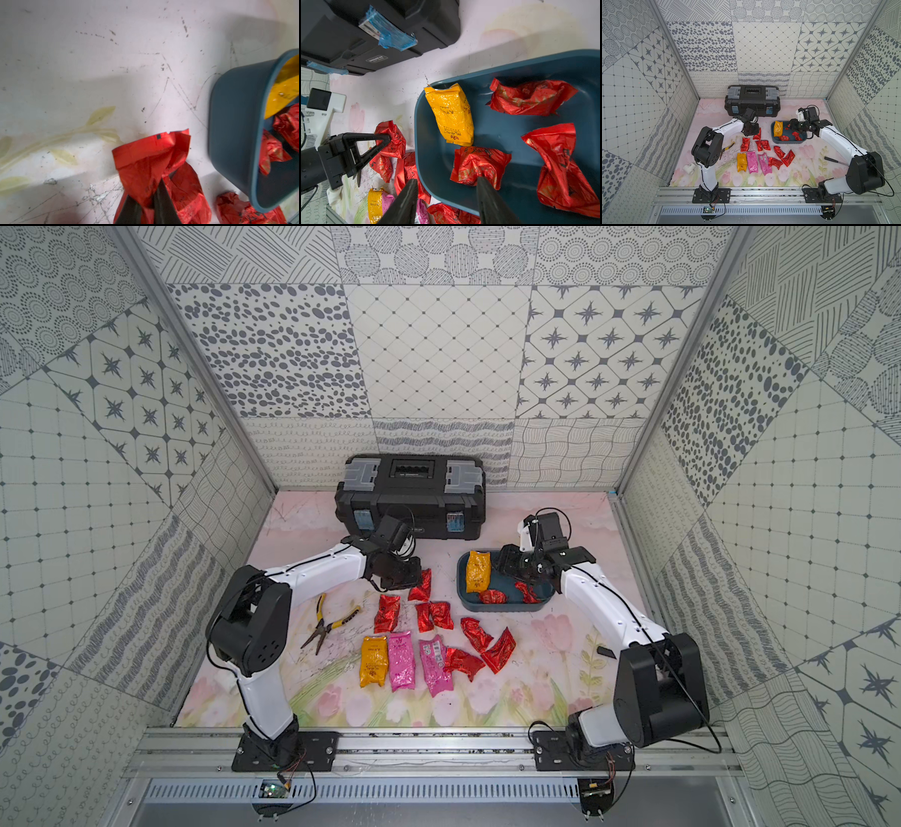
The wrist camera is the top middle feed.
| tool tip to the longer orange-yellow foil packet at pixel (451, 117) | 10.8 centimetres. |
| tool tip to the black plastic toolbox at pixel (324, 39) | 29.1 centimetres. |
